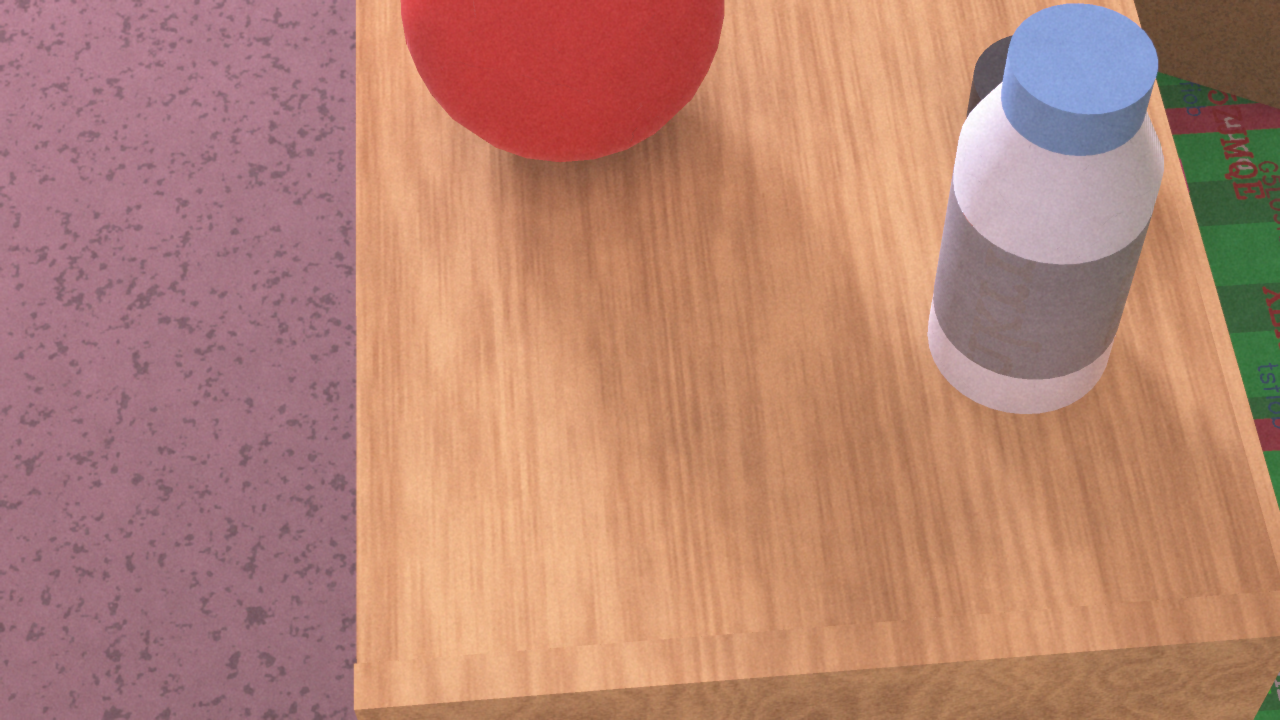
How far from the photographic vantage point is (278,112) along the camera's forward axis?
1.805 m

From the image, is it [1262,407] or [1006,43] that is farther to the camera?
[1262,407]

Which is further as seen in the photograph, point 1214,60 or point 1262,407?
point 1214,60

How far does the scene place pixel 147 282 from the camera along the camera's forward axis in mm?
1706

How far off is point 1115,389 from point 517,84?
0.523 feet

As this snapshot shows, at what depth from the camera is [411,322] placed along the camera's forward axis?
511 millimetres

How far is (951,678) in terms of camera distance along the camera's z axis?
1.521ft

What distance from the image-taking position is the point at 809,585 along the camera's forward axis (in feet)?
1.536

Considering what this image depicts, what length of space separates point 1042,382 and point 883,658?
7.6cm

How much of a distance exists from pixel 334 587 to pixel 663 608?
3.643 feet

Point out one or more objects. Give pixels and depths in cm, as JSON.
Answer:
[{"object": "bottle", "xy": [1048, 213], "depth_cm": 43.2}]

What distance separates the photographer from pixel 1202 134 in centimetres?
89.0

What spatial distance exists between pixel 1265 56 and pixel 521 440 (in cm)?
50.3

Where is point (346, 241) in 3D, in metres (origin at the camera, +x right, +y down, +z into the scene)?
(-0.244, -0.098, 1.725)

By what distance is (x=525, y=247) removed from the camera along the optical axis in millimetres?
523

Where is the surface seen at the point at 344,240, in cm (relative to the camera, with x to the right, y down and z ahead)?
(-24.5, -9.9, 172.6)

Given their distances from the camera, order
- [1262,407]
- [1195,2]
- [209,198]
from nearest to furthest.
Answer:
[1262,407] → [1195,2] → [209,198]

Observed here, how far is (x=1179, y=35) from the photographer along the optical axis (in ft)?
2.904
